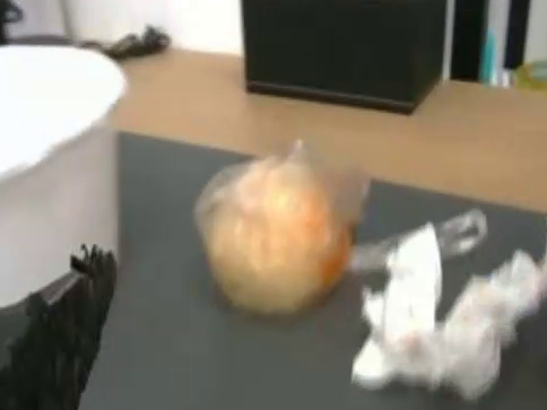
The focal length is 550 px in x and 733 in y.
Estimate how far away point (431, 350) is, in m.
0.23
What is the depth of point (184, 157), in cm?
44.8
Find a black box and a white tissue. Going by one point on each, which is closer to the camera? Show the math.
Black box: pixel (333, 32), depth ≈ 54.4 cm
White tissue: pixel (409, 348), depth ≈ 24.0 cm
Depths: 24.0 < 54.4
Closer to the camera: white tissue
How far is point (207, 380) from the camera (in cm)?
26.0
